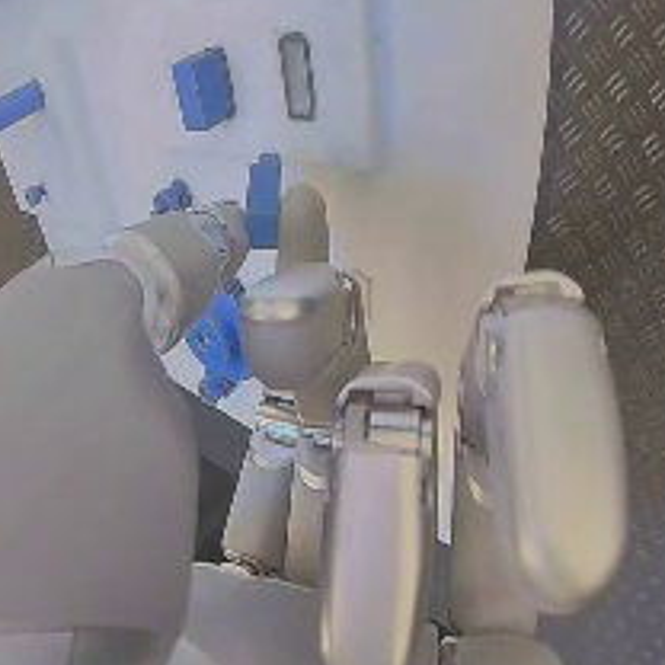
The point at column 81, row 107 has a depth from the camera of 19.9 cm.
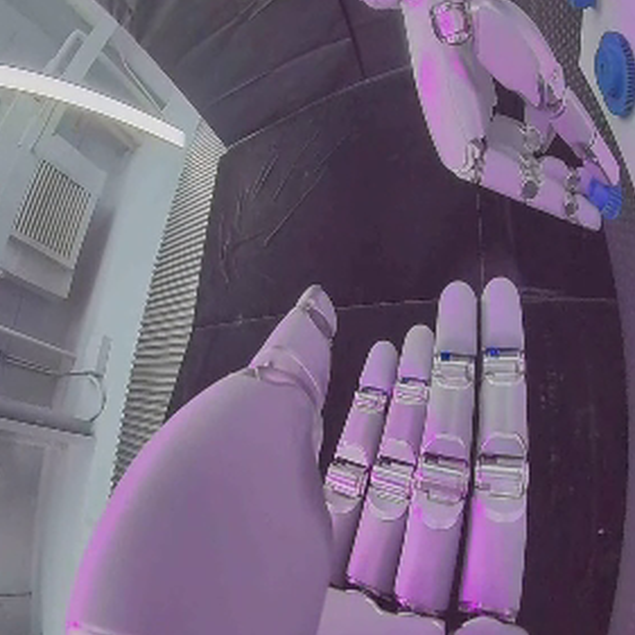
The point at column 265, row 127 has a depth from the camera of 134.7 cm.
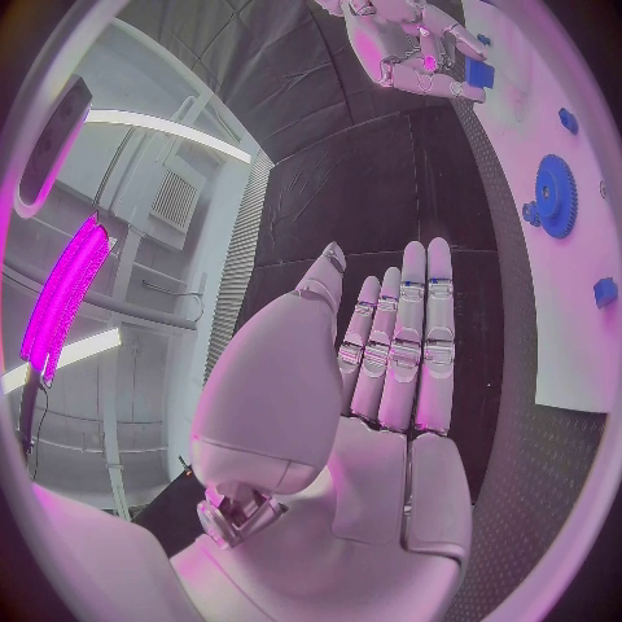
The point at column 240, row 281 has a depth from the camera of 123.9 cm.
